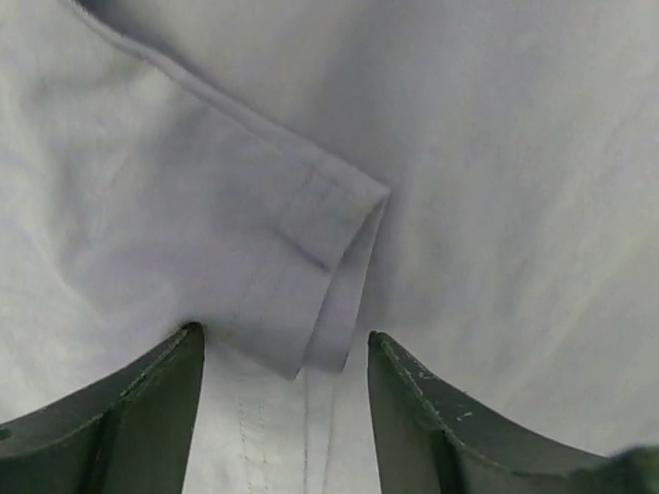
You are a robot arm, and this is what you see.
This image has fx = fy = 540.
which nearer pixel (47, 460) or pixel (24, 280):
Pixel (47, 460)
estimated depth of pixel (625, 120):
14.4 cm
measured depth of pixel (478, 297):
16.1 cm
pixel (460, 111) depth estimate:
14.3 cm
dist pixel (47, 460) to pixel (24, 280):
11.4 cm
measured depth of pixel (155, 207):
15.0 cm
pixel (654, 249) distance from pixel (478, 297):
5.1 cm
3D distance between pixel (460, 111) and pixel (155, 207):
8.6 cm
